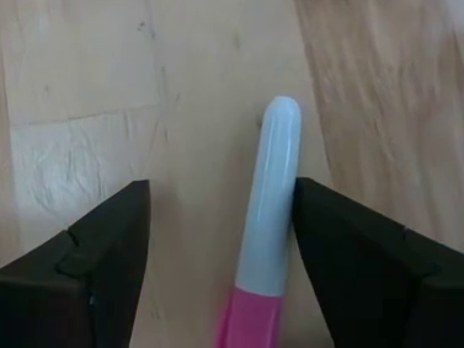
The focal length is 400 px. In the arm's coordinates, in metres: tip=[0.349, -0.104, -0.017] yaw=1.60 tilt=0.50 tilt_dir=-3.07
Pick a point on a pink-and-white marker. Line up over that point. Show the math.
Pink-and-white marker: at (250, 324)
Spot straight below the gripper: (225, 199)
Error right in the image: about 0.006 m
Error up in the image: about -0.031 m
Image right, in the arm's axes = (cos(yaw), sin(yaw)) = (cos(1.60), sin(1.60)) = (-0.029, 1.000)
Image up, in the arm's axes = (-sin(yaw), cos(yaw)) = (-1.000, -0.029)
Move = error right * image right + error up * image up = 0.006 * (-0.029, 1.000) + (-0.031) * (-1.000, -0.029) = (0.031, 0.007) m
New position = tip + move = (0.349, -0.104) + (0.031, 0.007) = (0.380, -0.097) m
Distance to move = sqrt(0.031^2 + 0.007^2) = 0.032 m
Lined up already (within 0.02 m)? 0.032 >= 0.02, so no
